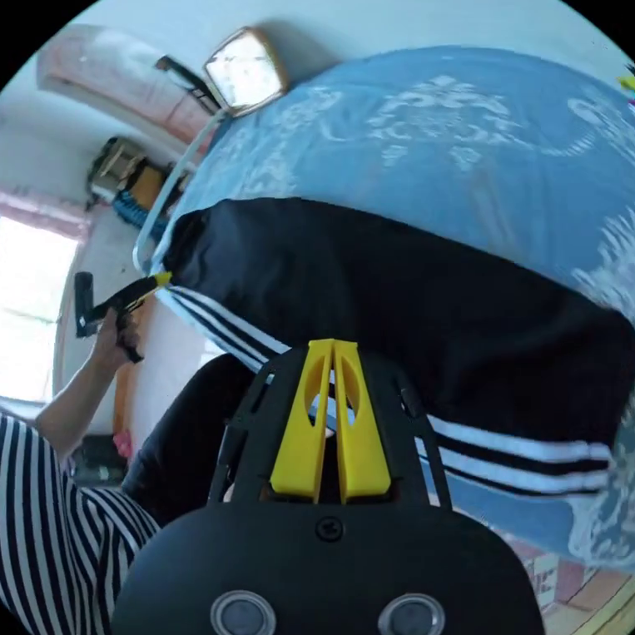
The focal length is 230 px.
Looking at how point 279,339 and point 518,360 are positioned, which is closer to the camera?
point 518,360

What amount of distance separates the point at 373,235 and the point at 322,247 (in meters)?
0.068

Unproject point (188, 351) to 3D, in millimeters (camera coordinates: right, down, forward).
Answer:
(-1044, 248, 1714)

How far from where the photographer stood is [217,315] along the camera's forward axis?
391 mm

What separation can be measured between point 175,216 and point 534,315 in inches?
44.65

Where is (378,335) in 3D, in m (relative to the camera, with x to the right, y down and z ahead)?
(0.059, 0.017, 0.222)

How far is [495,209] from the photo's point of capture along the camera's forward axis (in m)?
0.206

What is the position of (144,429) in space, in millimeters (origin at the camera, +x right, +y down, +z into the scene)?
(-2028, 1194, 2060)

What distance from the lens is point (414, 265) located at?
219mm

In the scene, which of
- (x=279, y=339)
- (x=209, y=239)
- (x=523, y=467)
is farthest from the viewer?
(x=209, y=239)

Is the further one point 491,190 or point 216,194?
point 216,194

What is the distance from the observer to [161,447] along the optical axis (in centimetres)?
29.1

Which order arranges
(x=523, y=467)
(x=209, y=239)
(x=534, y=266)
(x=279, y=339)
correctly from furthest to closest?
(x=209, y=239) → (x=279, y=339) → (x=534, y=266) → (x=523, y=467)

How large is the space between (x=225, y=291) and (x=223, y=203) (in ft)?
0.805

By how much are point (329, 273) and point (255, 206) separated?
10.02 inches

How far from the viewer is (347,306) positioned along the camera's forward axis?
9.74 inches

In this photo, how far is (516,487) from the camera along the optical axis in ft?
0.394

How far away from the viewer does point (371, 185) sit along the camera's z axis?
0.320 meters

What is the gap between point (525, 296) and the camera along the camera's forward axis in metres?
0.151

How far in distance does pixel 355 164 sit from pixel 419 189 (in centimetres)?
13.9

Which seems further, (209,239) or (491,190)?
(209,239)

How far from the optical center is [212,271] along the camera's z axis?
17.79 inches

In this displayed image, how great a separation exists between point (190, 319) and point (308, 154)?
427mm
